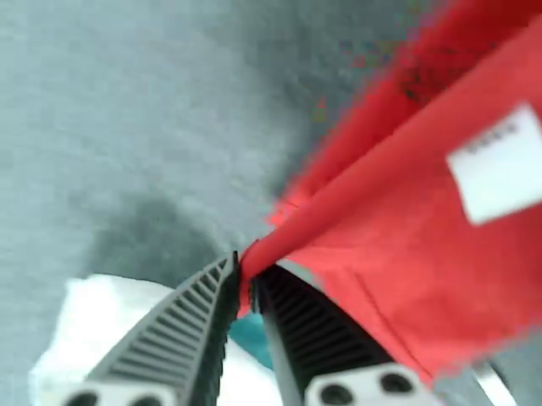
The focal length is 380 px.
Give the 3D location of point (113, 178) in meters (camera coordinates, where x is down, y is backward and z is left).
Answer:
(-0.016, -0.242, 0.098)

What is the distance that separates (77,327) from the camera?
24.5 cm

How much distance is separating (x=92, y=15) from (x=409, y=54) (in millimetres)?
175

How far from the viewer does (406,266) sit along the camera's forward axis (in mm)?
203

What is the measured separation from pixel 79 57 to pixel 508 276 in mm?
264

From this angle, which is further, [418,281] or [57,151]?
[57,151]

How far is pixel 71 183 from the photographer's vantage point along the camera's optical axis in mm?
250

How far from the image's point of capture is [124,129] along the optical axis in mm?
232

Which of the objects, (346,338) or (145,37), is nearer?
(346,338)

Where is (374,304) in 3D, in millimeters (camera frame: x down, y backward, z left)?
(55, -209, -58)

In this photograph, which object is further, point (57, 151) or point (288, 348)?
point (57, 151)

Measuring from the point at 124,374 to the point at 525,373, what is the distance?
0.223 meters

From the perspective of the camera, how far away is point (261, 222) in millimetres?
226

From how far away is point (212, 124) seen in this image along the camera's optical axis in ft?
0.718

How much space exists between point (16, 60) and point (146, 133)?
0.312 ft

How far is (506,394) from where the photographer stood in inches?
8.41

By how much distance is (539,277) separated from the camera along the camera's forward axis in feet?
0.610

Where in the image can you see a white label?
[500,165]
